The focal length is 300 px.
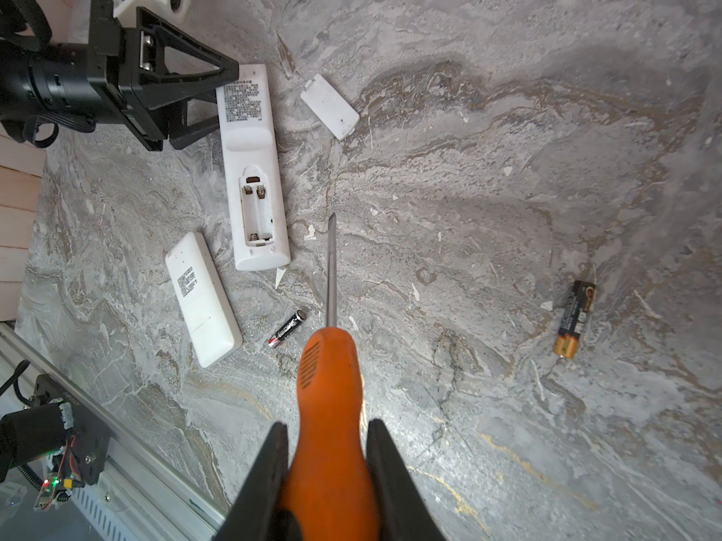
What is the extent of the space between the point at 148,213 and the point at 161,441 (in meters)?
0.257

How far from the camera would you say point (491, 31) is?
0.226 m

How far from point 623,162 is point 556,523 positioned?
203mm

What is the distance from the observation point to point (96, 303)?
15.03 inches

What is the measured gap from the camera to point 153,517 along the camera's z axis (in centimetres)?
31.6

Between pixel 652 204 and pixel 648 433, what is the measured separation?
118 millimetres

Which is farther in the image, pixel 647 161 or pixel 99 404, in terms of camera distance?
pixel 99 404

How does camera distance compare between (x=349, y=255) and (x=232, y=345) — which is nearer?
(x=349, y=255)

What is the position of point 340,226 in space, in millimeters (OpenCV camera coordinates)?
(-20, -35, 258)

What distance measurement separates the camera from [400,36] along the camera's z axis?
0.250 metres

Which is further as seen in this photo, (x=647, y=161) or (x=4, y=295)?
(x=4, y=295)

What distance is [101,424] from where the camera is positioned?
35.2 centimetres

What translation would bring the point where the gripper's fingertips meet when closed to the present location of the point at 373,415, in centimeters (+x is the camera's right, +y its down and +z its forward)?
(2.1, 5.7, 14.5)

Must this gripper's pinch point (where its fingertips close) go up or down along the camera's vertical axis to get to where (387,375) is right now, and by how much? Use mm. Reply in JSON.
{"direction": "down", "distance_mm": 26}

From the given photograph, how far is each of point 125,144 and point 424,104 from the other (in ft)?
1.327

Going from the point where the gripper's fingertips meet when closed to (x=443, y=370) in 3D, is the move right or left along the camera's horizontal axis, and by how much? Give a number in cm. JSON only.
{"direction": "right", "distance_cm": 7.0}

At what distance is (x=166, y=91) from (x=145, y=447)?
0.359 metres

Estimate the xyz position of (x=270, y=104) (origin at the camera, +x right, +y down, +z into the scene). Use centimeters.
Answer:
(-8.8, -14.8, 27.6)

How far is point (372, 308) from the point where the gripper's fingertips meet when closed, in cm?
15.3

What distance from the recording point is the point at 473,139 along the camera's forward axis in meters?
0.226

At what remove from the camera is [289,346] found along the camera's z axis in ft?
0.880

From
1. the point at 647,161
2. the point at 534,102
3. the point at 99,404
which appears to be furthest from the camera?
the point at 99,404

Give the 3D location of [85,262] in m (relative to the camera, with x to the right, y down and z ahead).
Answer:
(-0.408, -0.011, 0.399)

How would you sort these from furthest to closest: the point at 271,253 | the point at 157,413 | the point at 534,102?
the point at 157,413 → the point at 271,253 → the point at 534,102

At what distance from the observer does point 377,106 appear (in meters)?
0.253

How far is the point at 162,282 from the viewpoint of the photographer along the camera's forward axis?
0.335 m

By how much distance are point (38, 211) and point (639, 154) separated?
2.566 feet
